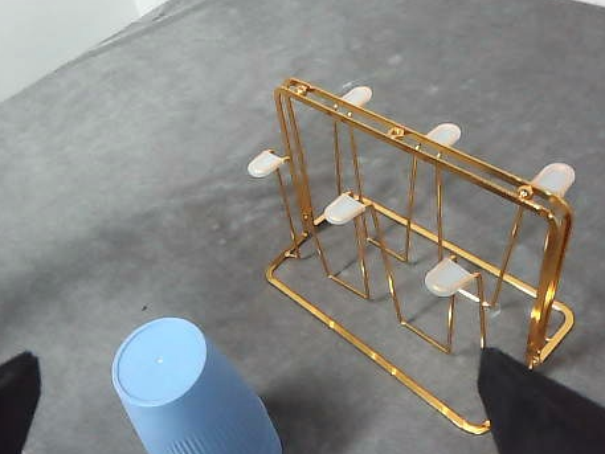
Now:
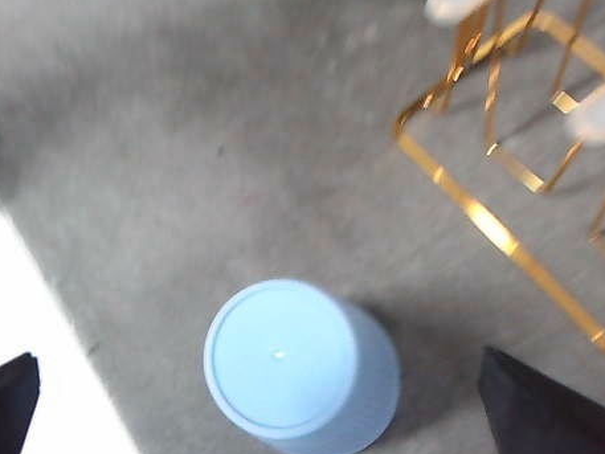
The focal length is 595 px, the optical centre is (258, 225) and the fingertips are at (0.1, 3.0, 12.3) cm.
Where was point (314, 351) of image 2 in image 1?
[181, 354]
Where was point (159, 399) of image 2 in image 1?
out of view
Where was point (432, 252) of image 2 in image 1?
[299, 351]
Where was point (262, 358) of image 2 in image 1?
[152, 363]
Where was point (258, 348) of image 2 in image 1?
[150, 358]
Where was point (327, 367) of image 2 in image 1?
[188, 361]
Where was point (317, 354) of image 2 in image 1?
[182, 355]
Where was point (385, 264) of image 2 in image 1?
[267, 365]
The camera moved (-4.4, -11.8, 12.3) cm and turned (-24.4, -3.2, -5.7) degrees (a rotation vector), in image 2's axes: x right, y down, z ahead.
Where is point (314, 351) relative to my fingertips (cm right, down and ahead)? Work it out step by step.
Same point in image 1: (181, 354)
Lens distortion: small
With the camera's turn undone = (181, 354) rotated by (24.4, 3.2, 5.7) degrees = (215, 90)
Shift in y = 90 - 351 = -261 px
Pixels from centre = 90 - 225 = -135 px
Depth = (focal length · move down - pixels from centre · move ahead) / shift = (595 · (-11.8) - (-135) · 12.3) / (-261) = (-7021 - (-1660.5)) / (-261) = -5360.5 / (-261) = 20.5 cm
Right of the camera = (x - centre x) · depth / focal length = (314 - 258) · 20.5 / 595 = 1.9 cm
Down from the camera = (y - centre y) · depth / focal length = (351 - 225) · 20.5 / 595 = 4.3 cm
Offset = (right, down, depth) - fingertips = (1.9, 4.3, 20.5) - (0.1, 3.0, 12.3) = (1.8, 1.3, 8.2) cm
Between the fingers? no
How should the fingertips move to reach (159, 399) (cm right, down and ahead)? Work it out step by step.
Same point in image 1: out of view, so can't triangulate
Depth ≈ 37.2 cm
Right of the camera = (x - centre x) · depth / focal length = (159 - 258) · 37.2 / 595 = -6.2 cm
Down from the camera = (y - centre y) · depth / focal length = (399 - 225) · 37.2 / 595 = 10.9 cm
Offset = (right, down, depth) - fingertips = (-6.2, 10.9, 37.2) - (0.1, 3.0, 12.3) = (-6.3, 7.9, 24.9) cm
Between the fingers? no
